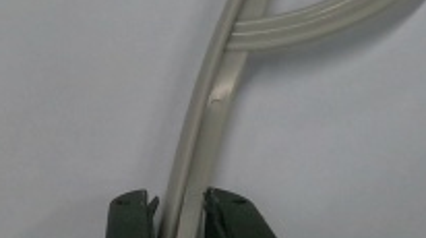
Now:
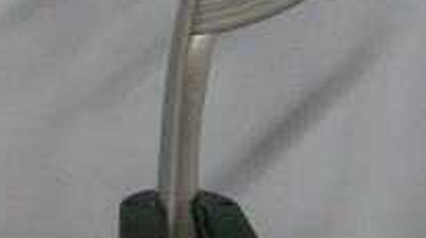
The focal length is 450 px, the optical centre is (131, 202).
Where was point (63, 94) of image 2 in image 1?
[23, 69]
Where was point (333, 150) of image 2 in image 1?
[418, 125]
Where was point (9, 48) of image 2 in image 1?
out of view
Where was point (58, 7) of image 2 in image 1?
out of view
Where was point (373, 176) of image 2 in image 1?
out of view
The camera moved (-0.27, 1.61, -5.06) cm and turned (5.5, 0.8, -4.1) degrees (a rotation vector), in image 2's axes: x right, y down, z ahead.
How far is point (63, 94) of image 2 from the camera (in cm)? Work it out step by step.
Match in image 1: (23, 69)
Lens distortion: small
Without the rotation = (23, 69) rotated by (-5.5, -0.8, 4.1) degrees = (27, 107)
Disparity in x = 27 - 63 = -36 px
Pixels from centre = 27 - 131 = -104 px
Depth = (focal length · move right - pixels from centre · move ahead) / disparity = (450 · (-0.27) - (-104) · (-5.06)) / (-36) = (-121.5 - 526.24) / (-36) = -647.74 / (-36) = 18.0 cm
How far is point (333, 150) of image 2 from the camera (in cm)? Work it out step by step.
Match in image 1: (418, 125)
Lens distortion: small
Without the rotation = (418, 125) rotated by (-5.5, -0.8, 4.1) degrees = (410, 189)
Disparity in x = 410 - 333 = 77 px
Pixels from centre = 410 - 131 = 279 px
Depth = (focal length · move right - pixels from centre · move ahead) / disparity = (450 · (-0.27) - 279 · (-5.06)) / 77 = (-121.5 - (-1411.74)) / 77 = 1290.24 / 77 = 16.8 cm
